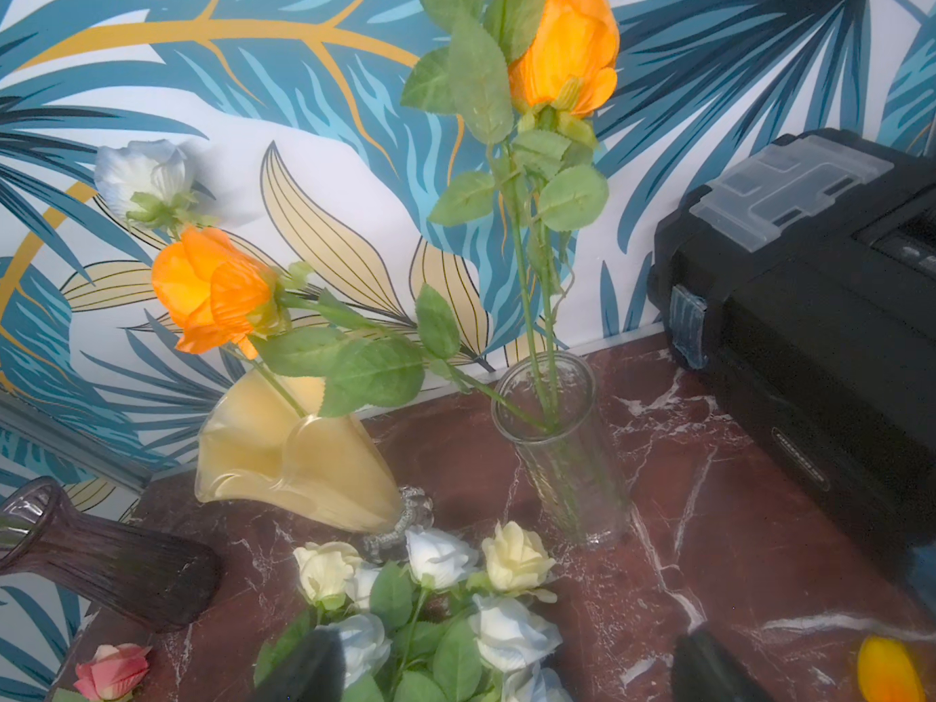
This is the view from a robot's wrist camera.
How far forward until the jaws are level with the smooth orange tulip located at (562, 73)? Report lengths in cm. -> Around 23.7 centimetres
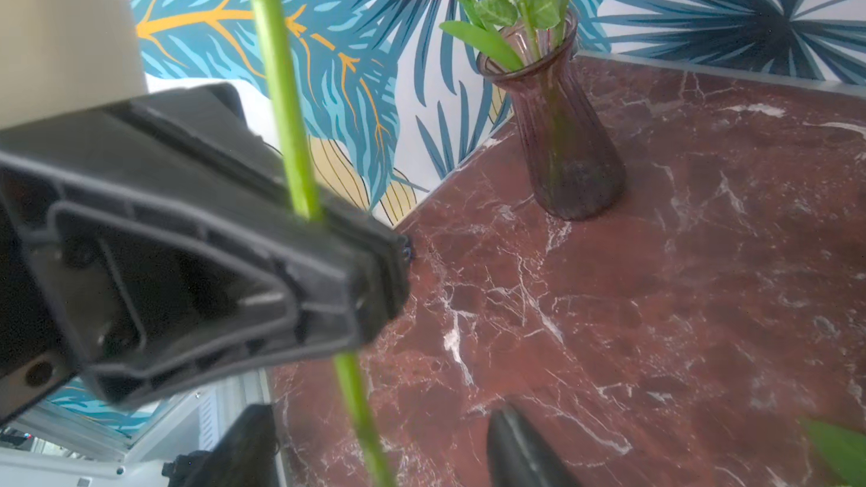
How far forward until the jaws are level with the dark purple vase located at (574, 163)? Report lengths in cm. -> Around 35.1 centimetres
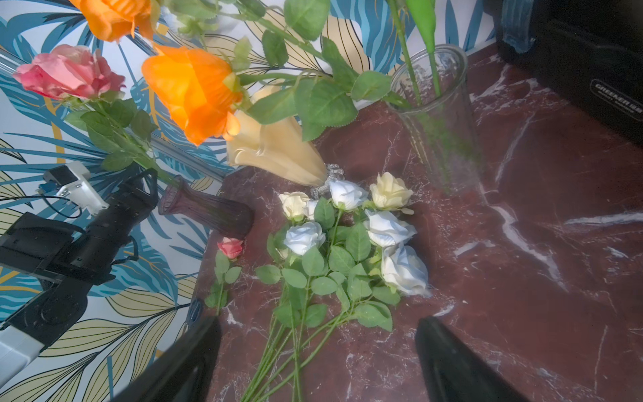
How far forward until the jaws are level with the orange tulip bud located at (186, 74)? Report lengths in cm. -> Around 10.1 centimetres
